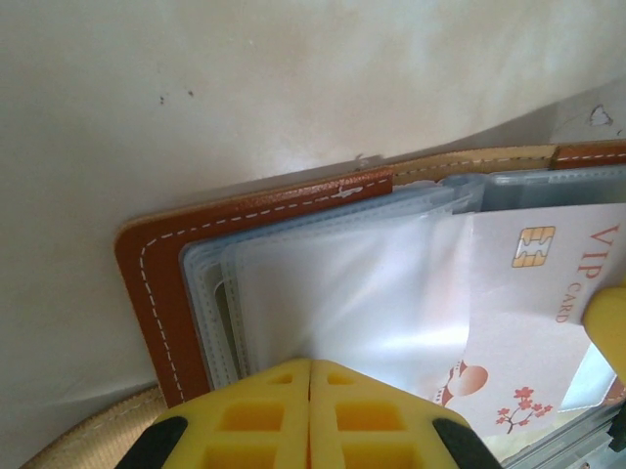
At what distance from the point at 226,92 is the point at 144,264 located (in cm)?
3.3

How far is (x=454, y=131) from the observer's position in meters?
0.090

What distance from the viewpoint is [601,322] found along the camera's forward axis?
0.100 meters

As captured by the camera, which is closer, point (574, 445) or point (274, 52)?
point (274, 52)

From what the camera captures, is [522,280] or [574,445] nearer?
[522,280]

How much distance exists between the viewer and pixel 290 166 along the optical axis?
3.00 inches

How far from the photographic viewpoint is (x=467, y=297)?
95mm

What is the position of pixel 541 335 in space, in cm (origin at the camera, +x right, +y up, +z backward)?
(6.7, -2.8, -10.8)

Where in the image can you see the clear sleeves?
[341,283]

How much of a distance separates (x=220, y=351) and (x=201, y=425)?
0.062 ft

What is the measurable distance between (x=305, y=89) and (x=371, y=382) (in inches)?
2.29

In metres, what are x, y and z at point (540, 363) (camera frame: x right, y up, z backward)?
(0.071, -0.038, -0.115)

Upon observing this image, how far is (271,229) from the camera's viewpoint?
0.073 m

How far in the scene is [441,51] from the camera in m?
0.079

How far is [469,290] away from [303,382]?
4.8cm

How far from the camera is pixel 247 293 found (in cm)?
7.4

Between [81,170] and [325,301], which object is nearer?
[81,170]

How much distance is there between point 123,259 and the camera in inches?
2.62
